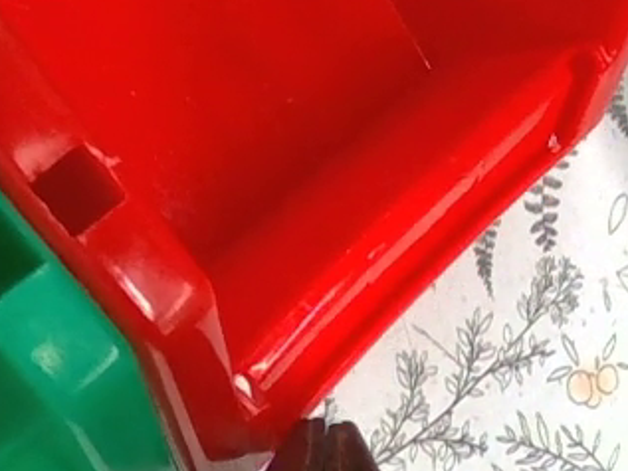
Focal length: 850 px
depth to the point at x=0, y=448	152 millimeters
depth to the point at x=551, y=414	219 millimeters
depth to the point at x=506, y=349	213 millimeters
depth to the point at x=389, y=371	196 millimeters
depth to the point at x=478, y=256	211 millimeters
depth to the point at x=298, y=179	187 millimeters
